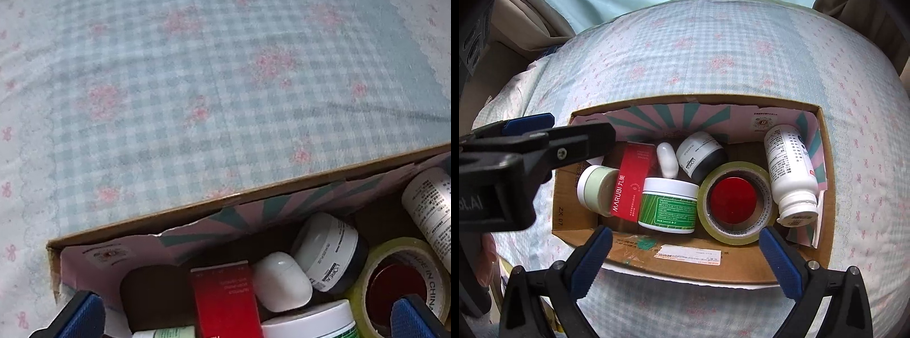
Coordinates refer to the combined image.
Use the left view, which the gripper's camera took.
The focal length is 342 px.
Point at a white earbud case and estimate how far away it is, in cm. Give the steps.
Position in the image: (282, 281)
Edges: (264, 257), (295, 309)
Size in the image = √((295 − 264)² + (309 − 257)²) = 61 px
Physical size ≈ 4.2 cm
Distance from the camera = focal length × physical size / size in the image = 342 × 4.2 / 61 = 23.5 cm
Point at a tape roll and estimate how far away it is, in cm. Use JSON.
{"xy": [361, 290], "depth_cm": 23.7}
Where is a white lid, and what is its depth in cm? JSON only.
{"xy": [309, 323], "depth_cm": 20.7}
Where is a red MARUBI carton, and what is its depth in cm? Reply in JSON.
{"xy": [230, 336], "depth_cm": 21.7}
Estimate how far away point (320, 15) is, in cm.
35.0
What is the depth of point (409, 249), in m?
0.250
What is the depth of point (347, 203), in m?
0.252
